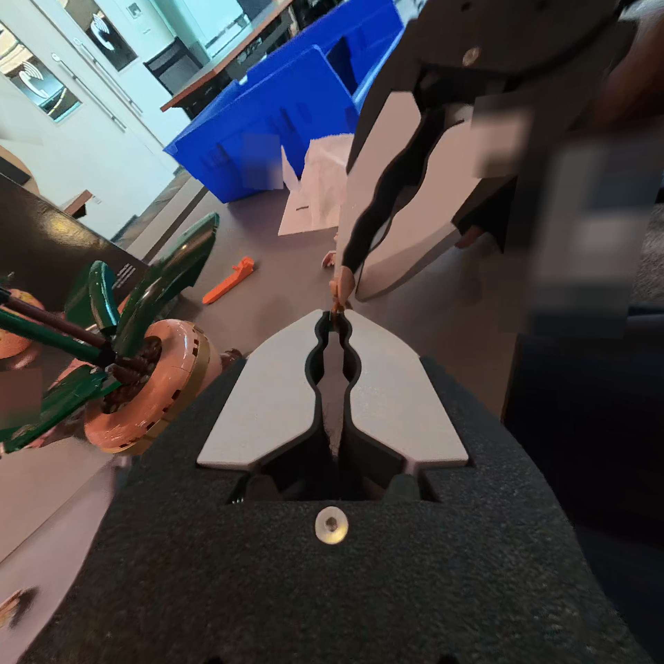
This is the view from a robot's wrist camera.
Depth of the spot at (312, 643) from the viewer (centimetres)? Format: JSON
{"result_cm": 4}

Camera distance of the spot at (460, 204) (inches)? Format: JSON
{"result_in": 4}

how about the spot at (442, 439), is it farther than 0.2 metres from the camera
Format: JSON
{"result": false}

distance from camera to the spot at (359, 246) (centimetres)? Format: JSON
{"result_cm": 14}

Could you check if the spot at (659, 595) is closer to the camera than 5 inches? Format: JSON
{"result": false}

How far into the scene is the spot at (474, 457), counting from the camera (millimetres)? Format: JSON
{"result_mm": 64}

